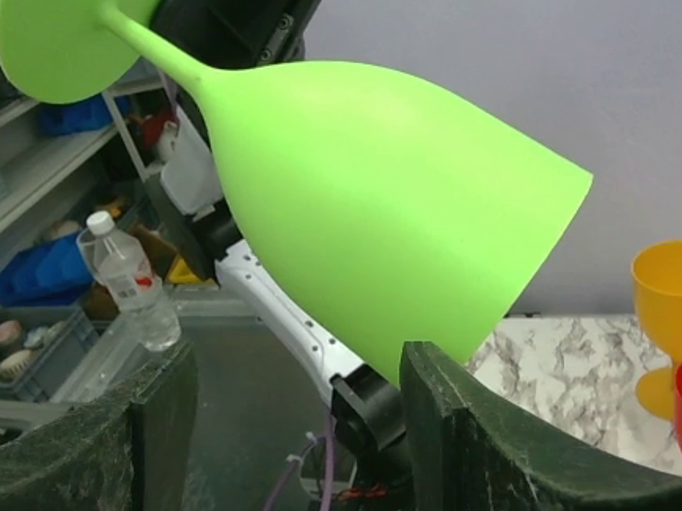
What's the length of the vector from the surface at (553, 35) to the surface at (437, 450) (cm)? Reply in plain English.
The distance separating the surface at (553, 35) and the surface at (437, 450) is roughly 60.9 centimeters.
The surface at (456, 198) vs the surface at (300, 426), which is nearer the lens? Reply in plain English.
Between the surface at (300, 426) and the surface at (456, 198), the nearer to the camera turns out to be the surface at (456, 198).
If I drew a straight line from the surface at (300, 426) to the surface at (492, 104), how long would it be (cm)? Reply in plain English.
The estimated distance from the surface at (492, 104) to the surface at (300, 426) is 43.0 centimeters.
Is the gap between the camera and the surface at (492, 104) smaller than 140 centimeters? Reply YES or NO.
YES
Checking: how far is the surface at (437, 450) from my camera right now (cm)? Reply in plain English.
Seen from the camera, the surface at (437, 450) lies at a depth of 10.8 centimeters.
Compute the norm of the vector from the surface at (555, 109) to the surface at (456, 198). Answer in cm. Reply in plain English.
The distance separating the surface at (555, 109) and the surface at (456, 198) is roughly 57.2 centimeters.
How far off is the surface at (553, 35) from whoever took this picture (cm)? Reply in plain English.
From where the picture was taken, the surface at (553, 35) is about 62.6 centimeters away.
